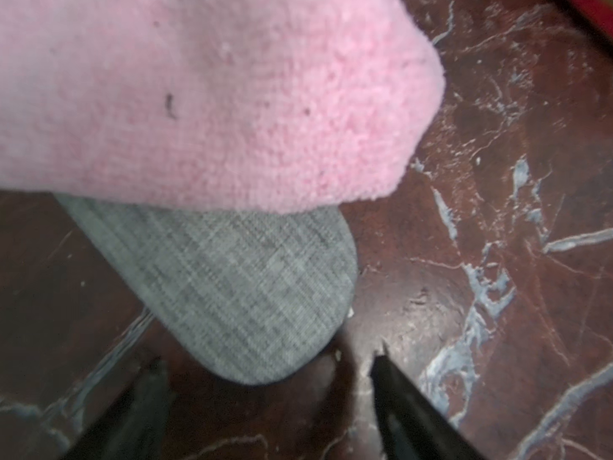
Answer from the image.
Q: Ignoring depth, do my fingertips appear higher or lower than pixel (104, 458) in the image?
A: In the image, the fingertips appear higher than pixel (104, 458).
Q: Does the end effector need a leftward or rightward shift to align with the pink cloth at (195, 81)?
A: Going by the photo, left.
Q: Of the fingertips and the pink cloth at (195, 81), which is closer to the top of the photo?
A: The pink cloth at (195, 81) is closer to the top edge than the fingertips.
